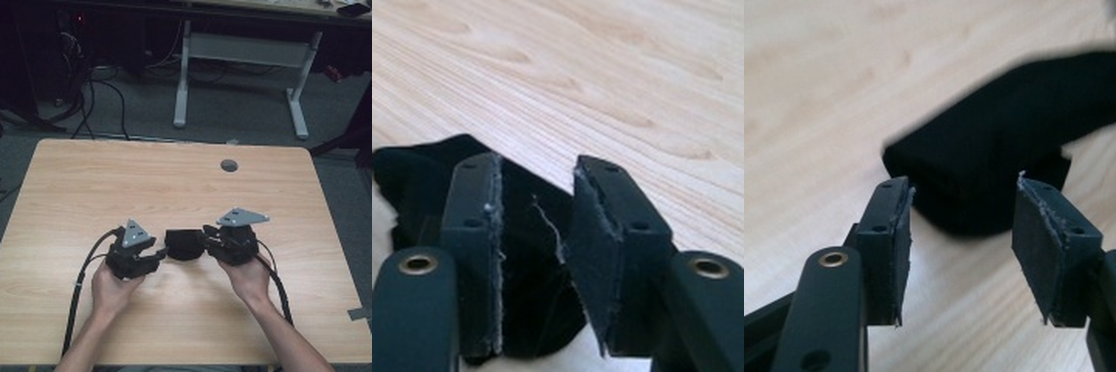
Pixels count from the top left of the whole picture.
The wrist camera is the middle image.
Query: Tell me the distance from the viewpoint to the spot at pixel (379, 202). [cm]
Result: Approx. 21.2 cm.
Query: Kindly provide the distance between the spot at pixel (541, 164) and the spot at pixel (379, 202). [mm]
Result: Approx. 81 mm.
